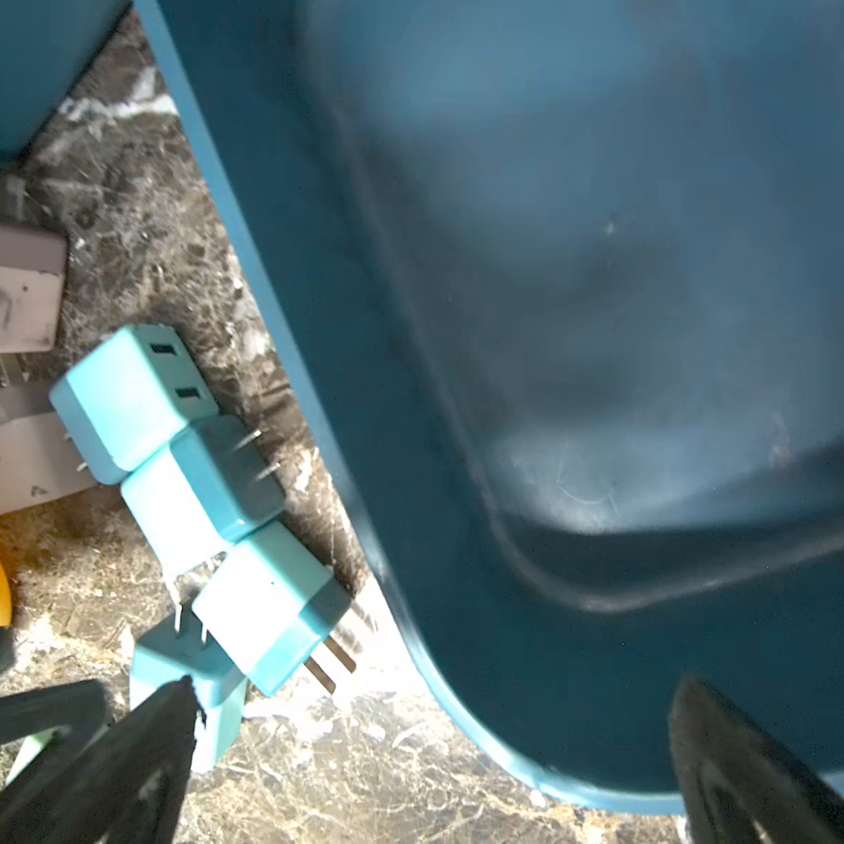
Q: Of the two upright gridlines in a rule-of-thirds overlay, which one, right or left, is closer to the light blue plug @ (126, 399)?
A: Left.
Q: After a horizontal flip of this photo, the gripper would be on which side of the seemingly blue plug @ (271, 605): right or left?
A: Left.
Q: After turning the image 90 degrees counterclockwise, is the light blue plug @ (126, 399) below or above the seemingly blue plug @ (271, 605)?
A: Below.
